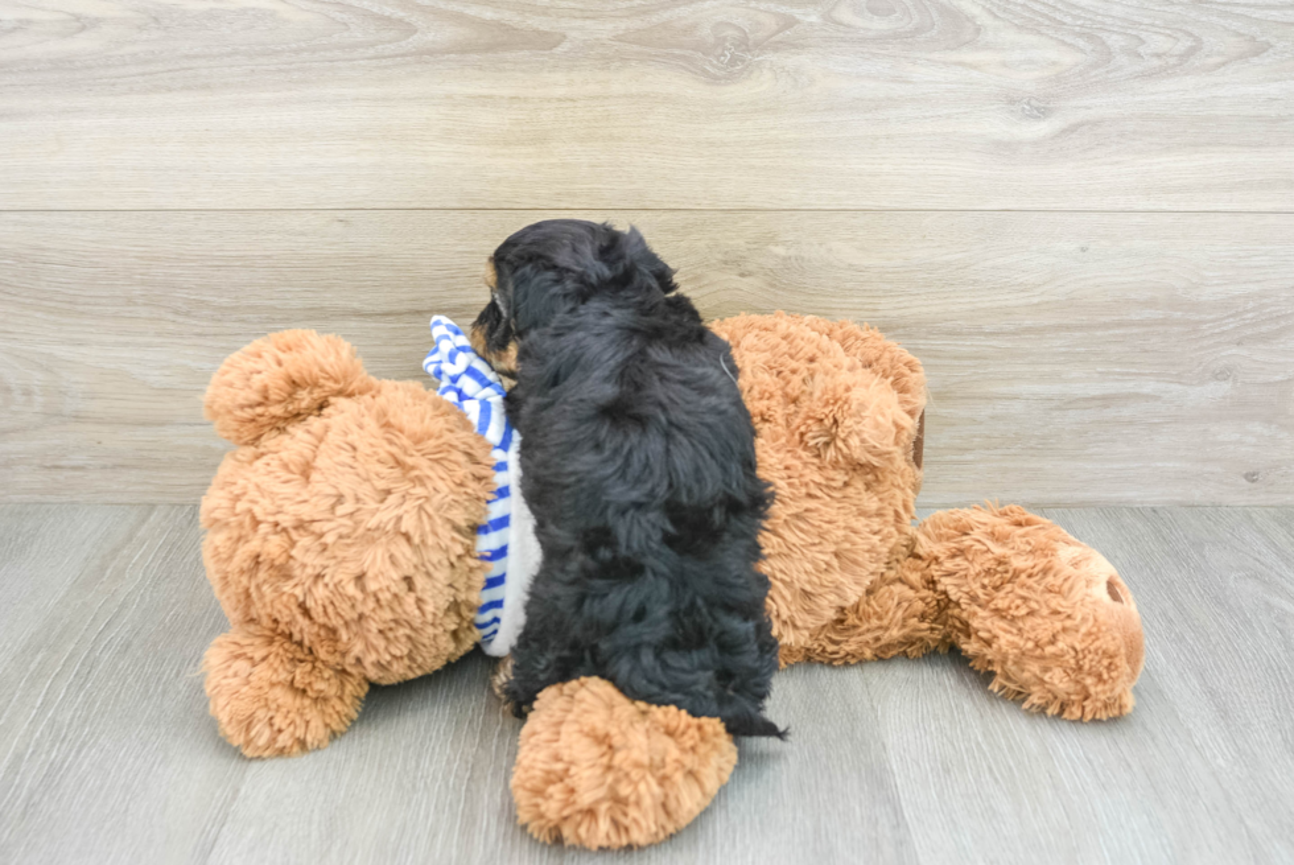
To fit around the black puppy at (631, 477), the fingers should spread 11cm.
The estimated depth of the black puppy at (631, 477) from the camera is 61cm.
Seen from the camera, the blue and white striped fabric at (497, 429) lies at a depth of 68cm.
